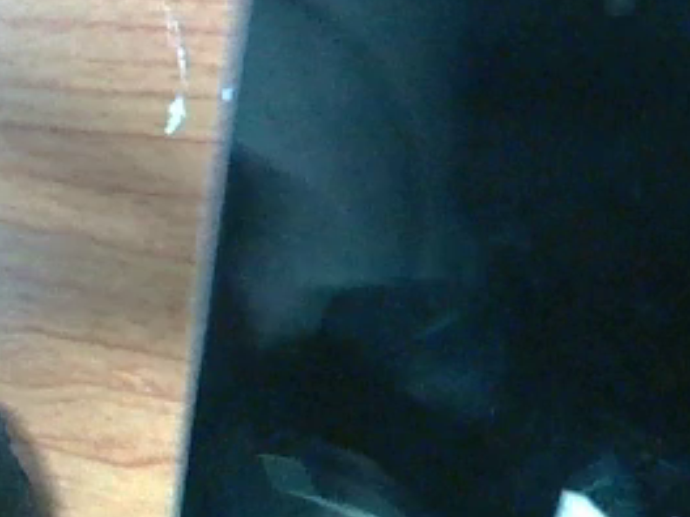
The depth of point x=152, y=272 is 15.1 cm.
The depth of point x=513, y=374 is 10.7 cm.
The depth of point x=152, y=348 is 15.3 cm.
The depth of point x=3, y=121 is 16.4 cm.
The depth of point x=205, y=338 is 12.6 cm.
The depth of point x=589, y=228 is 10.0 cm.
